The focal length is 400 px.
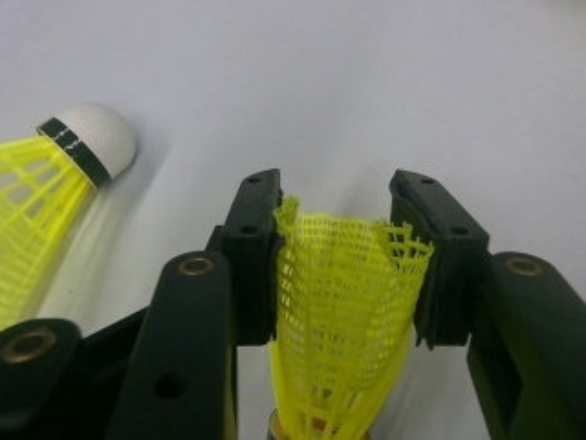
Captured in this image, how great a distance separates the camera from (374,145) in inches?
5.47

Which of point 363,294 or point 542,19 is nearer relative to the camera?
point 363,294

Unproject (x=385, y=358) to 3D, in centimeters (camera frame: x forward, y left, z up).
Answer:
(8.4, -2.0, -2.9)

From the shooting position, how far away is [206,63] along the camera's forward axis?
0.515 feet

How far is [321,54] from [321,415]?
0.406 ft

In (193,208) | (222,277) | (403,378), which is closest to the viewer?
(222,277)

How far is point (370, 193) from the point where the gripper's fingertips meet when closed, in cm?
3.3

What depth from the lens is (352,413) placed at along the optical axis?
0.084 metres

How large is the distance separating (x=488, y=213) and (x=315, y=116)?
0.068m

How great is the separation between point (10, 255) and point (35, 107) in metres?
0.075

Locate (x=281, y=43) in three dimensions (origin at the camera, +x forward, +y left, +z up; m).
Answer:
(0.154, 0.004, 0.068)

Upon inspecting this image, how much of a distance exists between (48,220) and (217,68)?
0.264 feet

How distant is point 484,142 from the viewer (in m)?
0.133

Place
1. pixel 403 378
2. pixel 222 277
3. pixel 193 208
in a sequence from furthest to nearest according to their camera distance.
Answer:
pixel 193 208
pixel 403 378
pixel 222 277

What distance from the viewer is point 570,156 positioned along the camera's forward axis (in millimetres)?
128

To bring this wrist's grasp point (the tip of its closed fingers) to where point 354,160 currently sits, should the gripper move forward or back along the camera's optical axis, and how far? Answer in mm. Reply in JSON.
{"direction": "forward", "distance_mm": 31}

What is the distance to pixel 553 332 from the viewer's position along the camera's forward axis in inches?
2.25

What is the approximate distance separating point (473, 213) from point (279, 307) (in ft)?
0.259

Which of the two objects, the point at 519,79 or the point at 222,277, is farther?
the point at 519,79

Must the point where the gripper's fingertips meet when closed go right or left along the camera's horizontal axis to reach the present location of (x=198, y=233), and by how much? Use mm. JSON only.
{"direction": "left", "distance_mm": 43}

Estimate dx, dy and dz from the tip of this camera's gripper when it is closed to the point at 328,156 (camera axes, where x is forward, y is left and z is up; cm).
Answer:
(3.3, -0.3, 1.8)

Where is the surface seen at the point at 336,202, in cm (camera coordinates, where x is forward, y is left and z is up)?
(13.6, -1.5, 0.6)

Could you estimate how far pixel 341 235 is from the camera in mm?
91

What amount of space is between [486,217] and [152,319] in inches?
4.27

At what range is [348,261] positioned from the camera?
86mm

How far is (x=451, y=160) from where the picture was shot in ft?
0.439

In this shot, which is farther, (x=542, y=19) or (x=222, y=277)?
(x=542, y=19)
